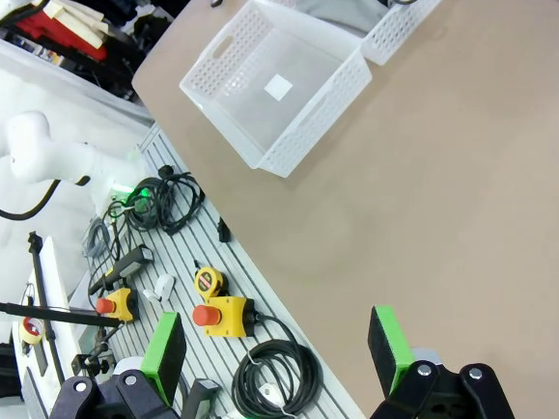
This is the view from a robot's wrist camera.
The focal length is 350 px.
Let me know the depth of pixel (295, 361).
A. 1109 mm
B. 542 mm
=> B. 542 mm
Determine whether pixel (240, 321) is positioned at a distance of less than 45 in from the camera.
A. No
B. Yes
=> B. Yes
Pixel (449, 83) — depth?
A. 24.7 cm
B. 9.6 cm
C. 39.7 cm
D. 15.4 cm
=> C. 39.7 cm
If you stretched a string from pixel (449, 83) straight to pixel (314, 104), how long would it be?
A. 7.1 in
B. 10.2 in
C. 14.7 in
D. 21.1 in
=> A. 7.1 in
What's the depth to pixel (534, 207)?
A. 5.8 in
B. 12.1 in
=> B. 12.1 in
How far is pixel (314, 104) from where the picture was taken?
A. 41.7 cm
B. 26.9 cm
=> A. 41.7 cm
